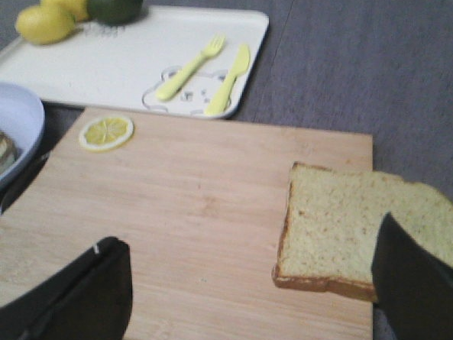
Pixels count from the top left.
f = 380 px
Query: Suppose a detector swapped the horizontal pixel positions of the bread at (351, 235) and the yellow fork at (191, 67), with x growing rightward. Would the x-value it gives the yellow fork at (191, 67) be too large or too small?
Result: too large
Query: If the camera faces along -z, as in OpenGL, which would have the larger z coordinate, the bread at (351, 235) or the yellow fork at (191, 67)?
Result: the bread
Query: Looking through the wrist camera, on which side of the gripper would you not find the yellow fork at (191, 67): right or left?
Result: right
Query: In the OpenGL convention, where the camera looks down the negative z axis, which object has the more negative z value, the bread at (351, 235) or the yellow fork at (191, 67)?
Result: the yellow fork
